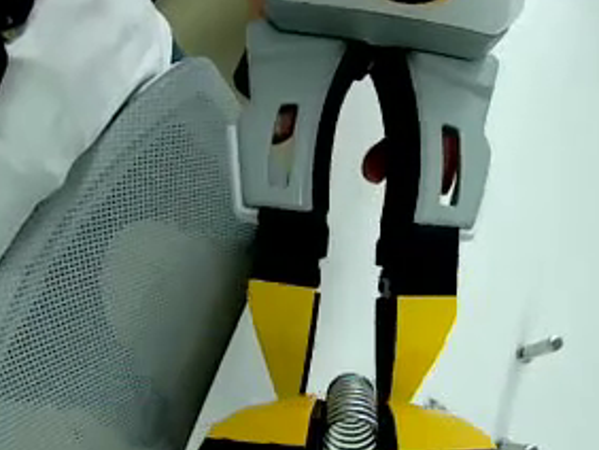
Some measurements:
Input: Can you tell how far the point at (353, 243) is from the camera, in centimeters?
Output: 38cm.
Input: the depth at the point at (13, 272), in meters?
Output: 0.24m.
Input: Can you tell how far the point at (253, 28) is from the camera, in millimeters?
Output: 138mm.
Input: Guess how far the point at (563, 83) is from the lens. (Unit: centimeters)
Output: 44cm.
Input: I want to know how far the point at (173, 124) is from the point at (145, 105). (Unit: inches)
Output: 1in.
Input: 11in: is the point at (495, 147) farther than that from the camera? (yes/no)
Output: Yes.
